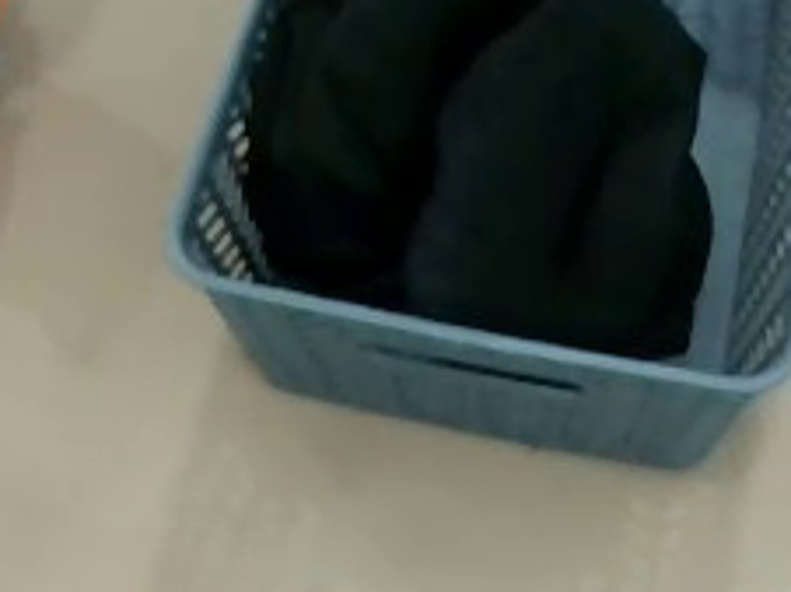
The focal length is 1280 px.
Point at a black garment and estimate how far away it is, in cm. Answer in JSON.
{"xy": [481, 131], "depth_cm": 41.8}
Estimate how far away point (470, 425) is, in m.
0.518
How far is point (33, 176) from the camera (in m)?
0.581
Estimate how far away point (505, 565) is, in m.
0.513
